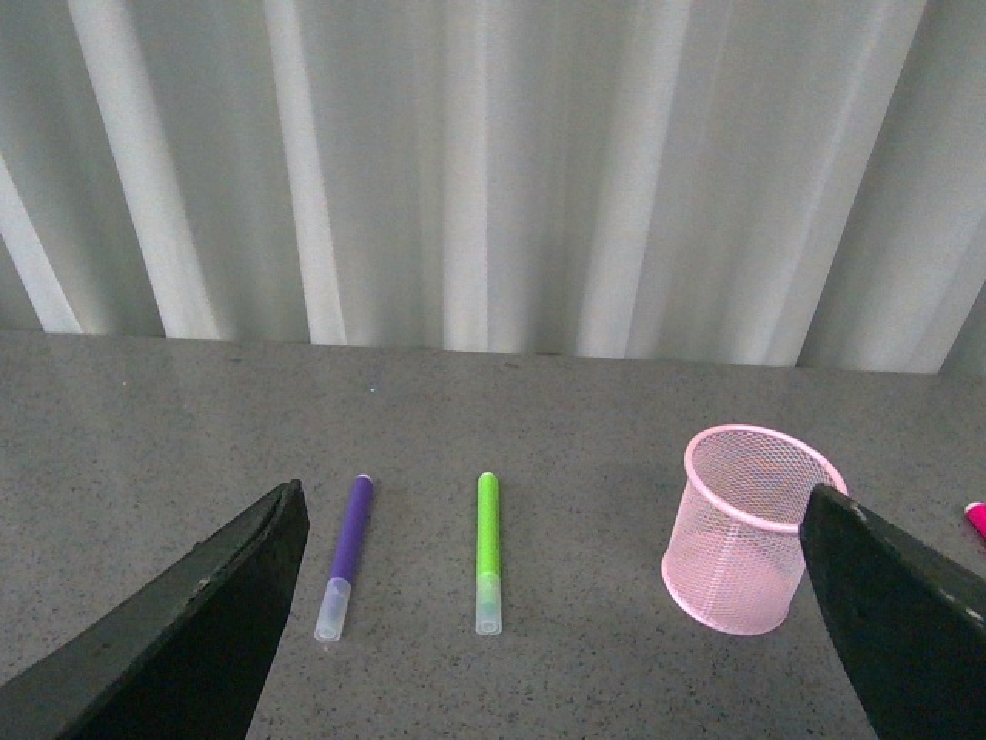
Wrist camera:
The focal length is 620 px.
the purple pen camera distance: 43.6 cm.
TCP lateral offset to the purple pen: Left by 10.4 cm.
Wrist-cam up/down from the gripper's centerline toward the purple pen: Down.
